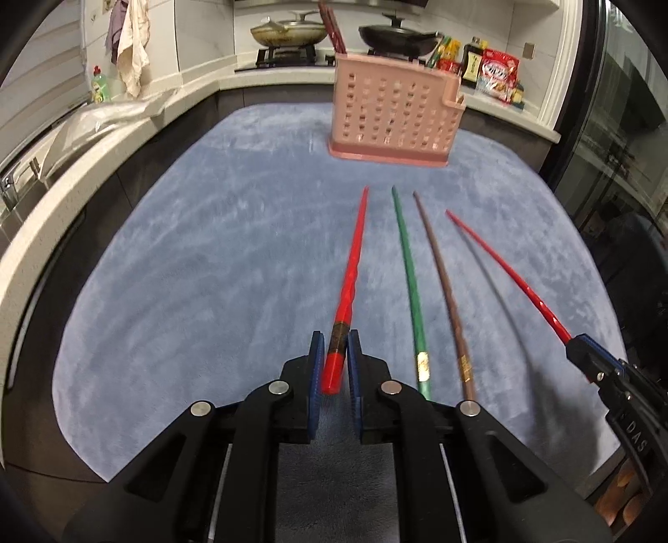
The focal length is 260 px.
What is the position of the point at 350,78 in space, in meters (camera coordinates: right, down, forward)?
(0.018, -0.235, 0.250)

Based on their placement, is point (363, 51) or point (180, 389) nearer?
point (180, 389)

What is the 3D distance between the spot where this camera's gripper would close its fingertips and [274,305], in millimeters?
74

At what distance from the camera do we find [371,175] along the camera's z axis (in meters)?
0.311

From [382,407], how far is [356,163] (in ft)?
1.045

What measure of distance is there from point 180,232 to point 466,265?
290mm

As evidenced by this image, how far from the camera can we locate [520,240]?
26.4 centimetres

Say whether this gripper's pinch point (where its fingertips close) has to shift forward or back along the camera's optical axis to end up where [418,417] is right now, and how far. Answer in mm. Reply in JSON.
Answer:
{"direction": "back", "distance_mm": 72}

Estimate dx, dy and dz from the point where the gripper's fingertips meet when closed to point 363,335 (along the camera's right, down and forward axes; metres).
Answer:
(0.021, 0.011, 0.049)

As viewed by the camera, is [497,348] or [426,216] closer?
[497,348]

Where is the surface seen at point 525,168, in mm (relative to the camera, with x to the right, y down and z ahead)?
(424, -230, 423)

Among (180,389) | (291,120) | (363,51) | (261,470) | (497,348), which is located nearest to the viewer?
(261,470)

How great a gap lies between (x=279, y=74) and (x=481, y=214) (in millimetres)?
709

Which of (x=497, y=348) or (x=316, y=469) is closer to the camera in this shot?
(x=316, y=469)

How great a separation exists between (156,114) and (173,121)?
95mm

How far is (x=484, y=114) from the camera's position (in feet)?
2.218

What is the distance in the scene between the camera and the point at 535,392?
0.494 feet

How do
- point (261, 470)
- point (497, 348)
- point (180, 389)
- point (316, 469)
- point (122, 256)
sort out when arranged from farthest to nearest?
point (122, 256), point (497, 348), point (180, 389), point (316, 469), point (261, 470)

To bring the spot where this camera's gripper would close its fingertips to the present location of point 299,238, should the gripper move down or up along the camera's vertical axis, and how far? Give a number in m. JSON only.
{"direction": "up", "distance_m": 0.065}

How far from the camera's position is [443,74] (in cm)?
23.3

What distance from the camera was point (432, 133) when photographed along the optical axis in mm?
307

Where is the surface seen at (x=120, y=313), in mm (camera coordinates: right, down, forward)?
(-192, 38, 167)

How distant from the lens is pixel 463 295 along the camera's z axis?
207 mm

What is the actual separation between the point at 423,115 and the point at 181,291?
34.8 cm

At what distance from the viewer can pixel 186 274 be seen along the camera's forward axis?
198 mm

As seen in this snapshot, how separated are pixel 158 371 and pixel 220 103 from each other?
0.848 m

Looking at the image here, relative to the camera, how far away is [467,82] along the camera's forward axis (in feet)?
2.633
